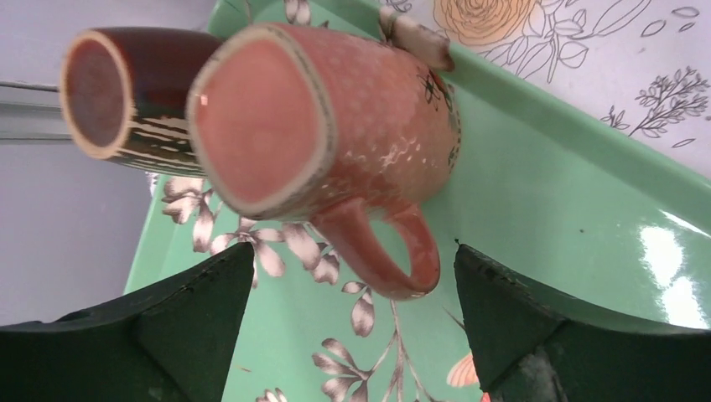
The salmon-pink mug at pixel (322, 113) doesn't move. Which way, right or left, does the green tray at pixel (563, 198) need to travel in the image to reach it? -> Left
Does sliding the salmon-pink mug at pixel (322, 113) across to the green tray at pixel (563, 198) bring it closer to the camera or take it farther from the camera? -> Farther
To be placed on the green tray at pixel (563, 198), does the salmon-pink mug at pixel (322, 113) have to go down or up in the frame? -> Down
